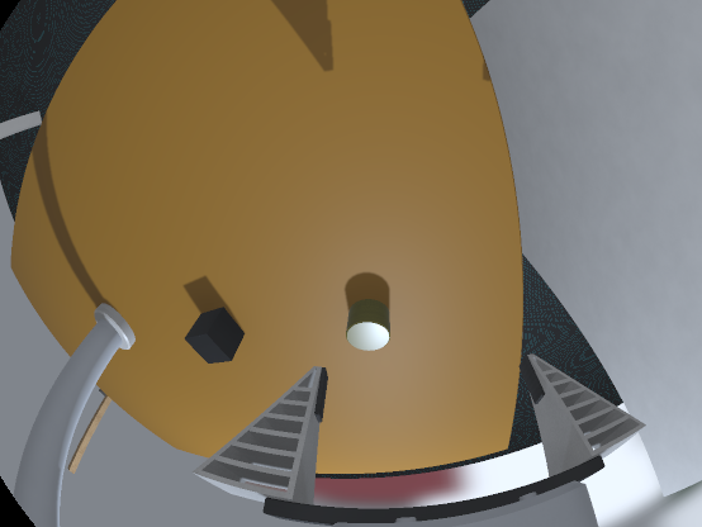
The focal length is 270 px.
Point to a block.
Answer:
[216, 336]

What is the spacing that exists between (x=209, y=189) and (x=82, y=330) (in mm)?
589

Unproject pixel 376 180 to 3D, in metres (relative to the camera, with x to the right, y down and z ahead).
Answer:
(0.018, -0.060, 0.187)

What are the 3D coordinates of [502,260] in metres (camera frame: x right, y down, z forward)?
(0.133, -0.002, 0.211)

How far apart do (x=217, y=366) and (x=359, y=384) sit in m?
0.21

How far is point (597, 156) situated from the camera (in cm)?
36.7

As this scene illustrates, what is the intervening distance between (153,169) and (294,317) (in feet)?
0.66

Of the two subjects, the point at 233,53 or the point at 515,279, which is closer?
the point at 233,53

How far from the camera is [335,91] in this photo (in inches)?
6.13

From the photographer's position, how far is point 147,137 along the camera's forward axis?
17.7 centimetres

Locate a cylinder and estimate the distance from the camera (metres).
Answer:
(368,324), 0.221 metres

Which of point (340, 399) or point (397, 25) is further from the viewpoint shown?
point (340, 399)

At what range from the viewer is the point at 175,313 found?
291 millimetres

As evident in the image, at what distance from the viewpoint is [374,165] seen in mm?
181

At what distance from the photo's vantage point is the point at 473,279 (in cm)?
22.4

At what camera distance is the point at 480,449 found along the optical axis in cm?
46.6

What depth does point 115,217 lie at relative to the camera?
0.23m

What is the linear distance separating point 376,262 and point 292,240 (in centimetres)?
7.3

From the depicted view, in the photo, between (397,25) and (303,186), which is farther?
(303,186)
